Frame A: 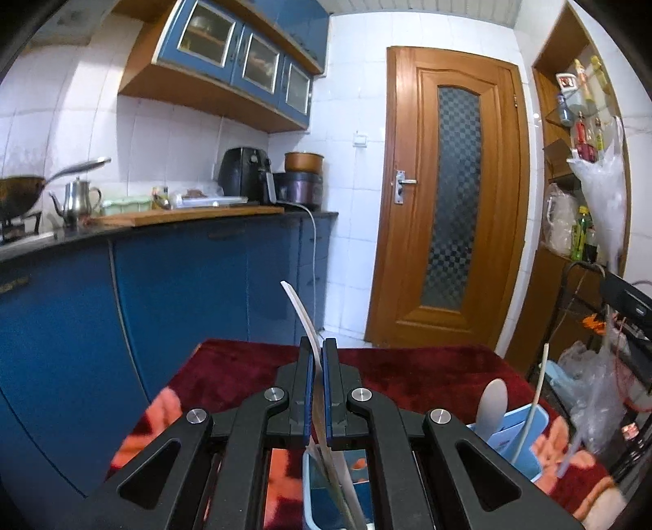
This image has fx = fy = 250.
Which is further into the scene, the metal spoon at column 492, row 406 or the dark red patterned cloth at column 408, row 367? dark red patterned cloth
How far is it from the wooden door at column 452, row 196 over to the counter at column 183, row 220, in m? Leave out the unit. 1.228
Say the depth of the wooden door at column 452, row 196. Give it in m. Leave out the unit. 1.141
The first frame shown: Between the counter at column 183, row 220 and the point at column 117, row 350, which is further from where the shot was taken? counter at column 183, row 220
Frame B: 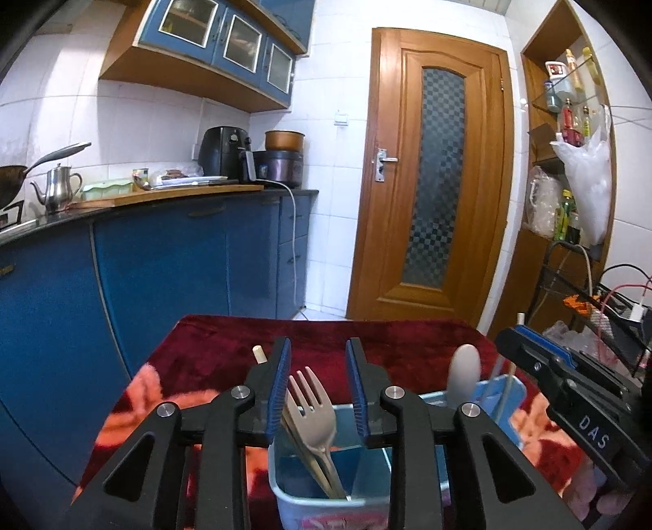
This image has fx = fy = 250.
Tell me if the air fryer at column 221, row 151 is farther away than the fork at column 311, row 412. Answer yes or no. Yes.
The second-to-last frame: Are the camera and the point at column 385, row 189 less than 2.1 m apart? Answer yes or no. Yes.
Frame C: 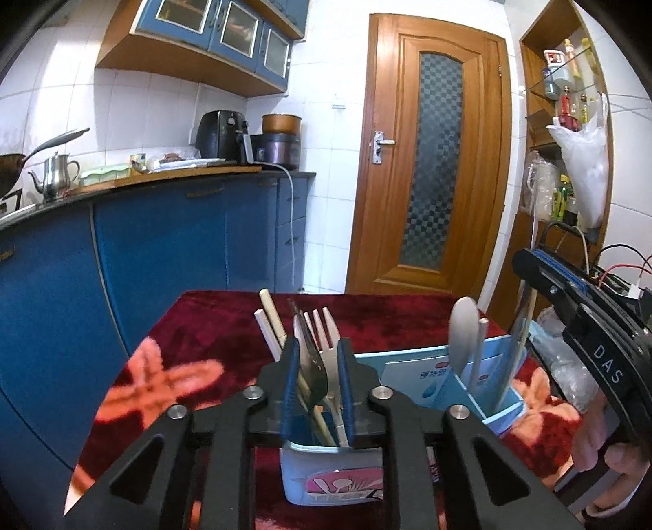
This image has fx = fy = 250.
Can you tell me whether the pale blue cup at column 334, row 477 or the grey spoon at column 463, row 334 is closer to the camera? pale blue cup
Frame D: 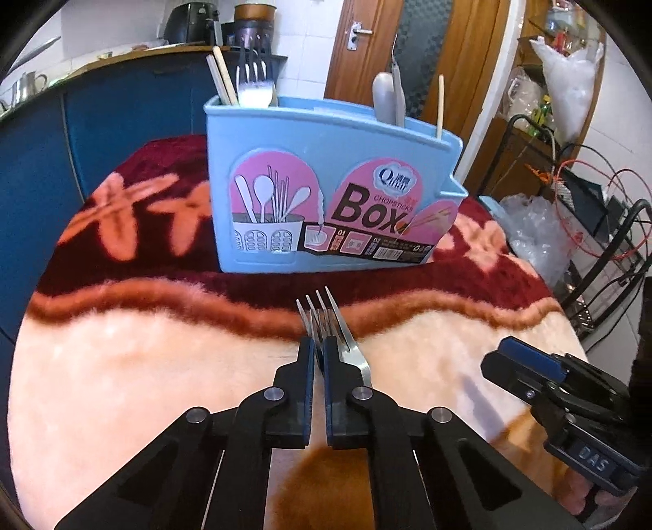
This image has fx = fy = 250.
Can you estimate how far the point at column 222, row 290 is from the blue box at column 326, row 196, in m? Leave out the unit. 0.090
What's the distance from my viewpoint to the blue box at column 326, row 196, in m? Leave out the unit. 0.138
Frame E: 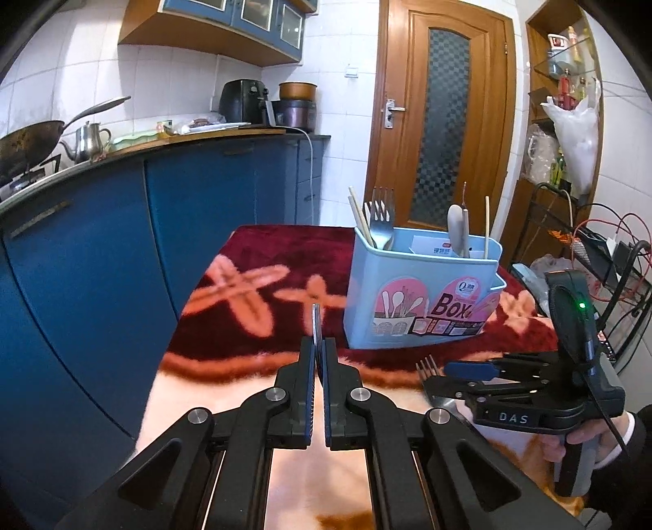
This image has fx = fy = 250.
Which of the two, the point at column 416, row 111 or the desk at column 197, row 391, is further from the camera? point at column 416, row 111
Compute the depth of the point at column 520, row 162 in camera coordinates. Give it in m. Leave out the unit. 0.969
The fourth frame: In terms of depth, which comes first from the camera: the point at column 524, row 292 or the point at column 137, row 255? point at column 137, row 255
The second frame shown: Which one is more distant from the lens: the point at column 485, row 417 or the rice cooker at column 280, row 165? rice cooker at column 280, row 165
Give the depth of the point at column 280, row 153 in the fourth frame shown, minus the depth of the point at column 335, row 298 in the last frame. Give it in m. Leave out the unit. -0.207
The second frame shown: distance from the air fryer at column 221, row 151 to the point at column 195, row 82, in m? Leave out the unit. 0.395
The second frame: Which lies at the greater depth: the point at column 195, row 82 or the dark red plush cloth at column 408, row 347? point at column 195, row 82
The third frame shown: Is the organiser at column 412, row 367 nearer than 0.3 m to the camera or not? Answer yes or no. Yes.
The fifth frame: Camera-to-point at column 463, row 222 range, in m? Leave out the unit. 0.238
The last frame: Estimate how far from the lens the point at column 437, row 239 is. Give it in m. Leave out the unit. 0.260
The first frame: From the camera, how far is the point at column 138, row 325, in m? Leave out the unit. 0.472
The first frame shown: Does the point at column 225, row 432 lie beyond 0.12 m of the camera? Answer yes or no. No.
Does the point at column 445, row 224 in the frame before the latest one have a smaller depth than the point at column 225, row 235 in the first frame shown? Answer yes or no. Yes.
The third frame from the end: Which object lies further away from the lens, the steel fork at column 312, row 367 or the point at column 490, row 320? point at column 490, row 320
